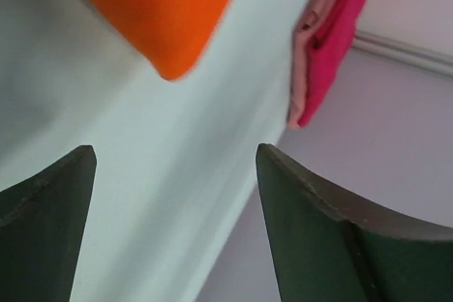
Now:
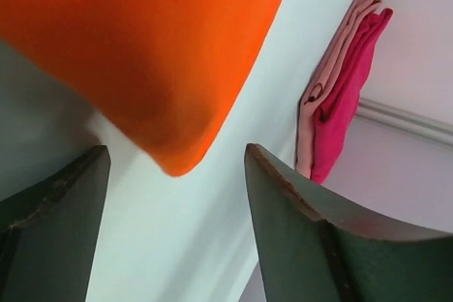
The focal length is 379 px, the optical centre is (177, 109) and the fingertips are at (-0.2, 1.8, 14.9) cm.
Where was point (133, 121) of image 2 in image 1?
[128, 21]
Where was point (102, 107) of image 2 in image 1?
[96, 2]
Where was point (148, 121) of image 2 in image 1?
[143, 22]
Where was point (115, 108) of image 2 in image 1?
[109, 5]
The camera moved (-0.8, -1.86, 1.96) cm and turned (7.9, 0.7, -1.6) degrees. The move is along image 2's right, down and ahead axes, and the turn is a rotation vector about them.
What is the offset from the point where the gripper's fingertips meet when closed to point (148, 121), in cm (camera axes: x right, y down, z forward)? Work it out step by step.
Match in image 1: (143, 22)
Lens distortion: small
Corrected for the turn = (143, 22) rotated by (-7.9, -0.7, 1.6) degrees = (141, 75)
Parallax in y = 75 − 121 = -46 px
Pixels from centre = 75 − 109 = -34 px
Depth = (focal length × move down − pixels from centre × move ahead) ÷ parallax = (379 × (-1.86) − (-34) × 1.96) ÷ (-46) = (-704.94 − (-66.64)) ÷ (-46) = -638.3 ÷ (-46) = 13.9 cm
Right of the camera = (x − centre x) × depth ÷ focal length = (148 − 177) × 13.9 ÷ 379 = -1.1 cm
Down from the camera = (y − centre y) × depth ÷ focal length = (121 − 109) × 13.9 ÷ 379 = 0.4 cm
Offset = (right, down, depth) − fingertips = (-1.1, 0.4, 13.9) − (-0.2, 1.8, 14.9) = (-0.9, -1.4, -1.0) cm
If I closed now, would that point be between the fingertips? maybe
